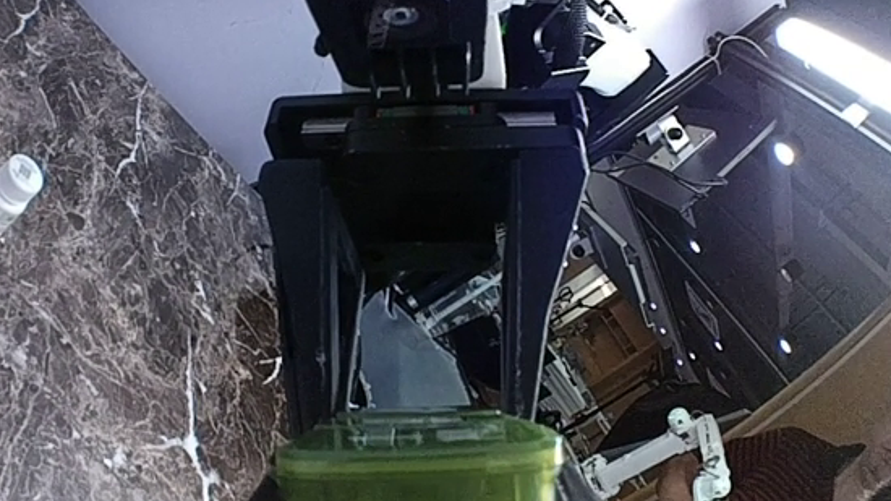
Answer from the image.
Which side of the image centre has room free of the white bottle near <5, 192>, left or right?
right

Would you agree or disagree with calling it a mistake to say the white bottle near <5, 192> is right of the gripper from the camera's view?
agree

